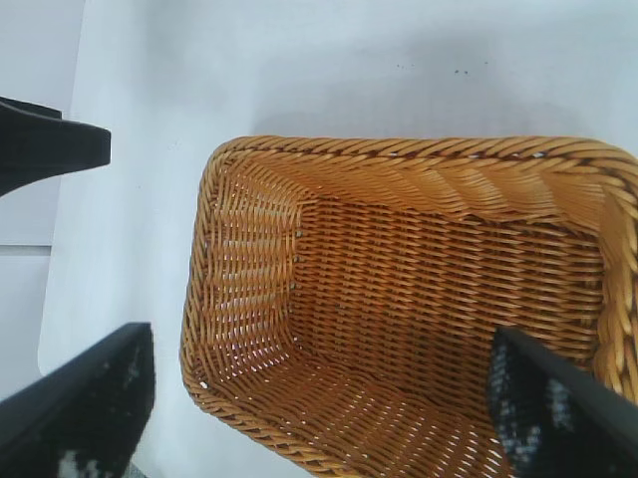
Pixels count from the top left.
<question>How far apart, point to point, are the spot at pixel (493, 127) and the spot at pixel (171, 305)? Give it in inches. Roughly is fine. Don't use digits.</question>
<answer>Fourteen inches</answer>
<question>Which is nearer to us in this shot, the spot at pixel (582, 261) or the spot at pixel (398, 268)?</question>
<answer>The spot at pixel (582, 261)</answer>
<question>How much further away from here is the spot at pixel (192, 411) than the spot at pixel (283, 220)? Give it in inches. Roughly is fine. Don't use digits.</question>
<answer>Four inches</answer>
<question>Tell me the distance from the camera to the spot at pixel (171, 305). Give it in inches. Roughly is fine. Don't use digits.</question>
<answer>Twenty inches</answer>
